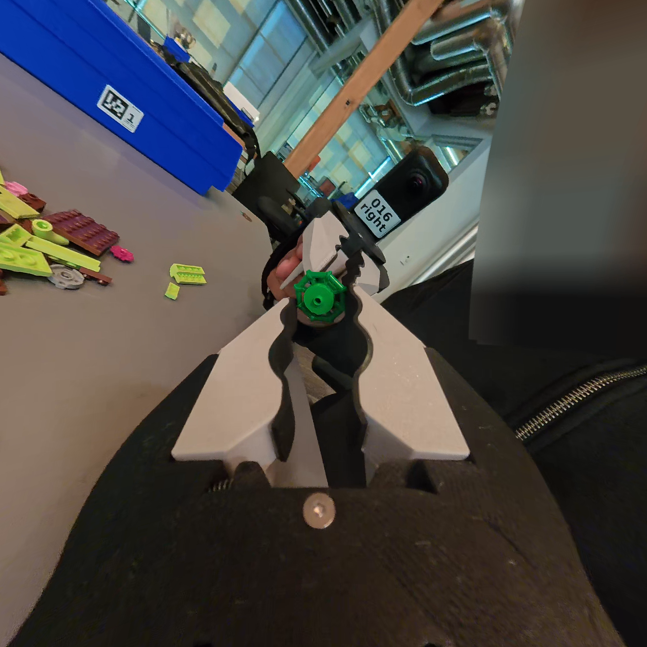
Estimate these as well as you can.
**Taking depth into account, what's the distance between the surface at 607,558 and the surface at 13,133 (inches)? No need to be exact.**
That's roughly 19 inches.

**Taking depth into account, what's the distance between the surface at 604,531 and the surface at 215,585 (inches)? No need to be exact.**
That's roughly 8 inches.

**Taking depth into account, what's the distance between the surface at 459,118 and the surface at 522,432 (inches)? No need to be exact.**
That's roughly 166 inches.

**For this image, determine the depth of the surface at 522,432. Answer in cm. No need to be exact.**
About 19 centimetres.

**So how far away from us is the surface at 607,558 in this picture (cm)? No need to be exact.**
It's 13 centimetres away.

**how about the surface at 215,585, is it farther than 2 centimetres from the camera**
Yep

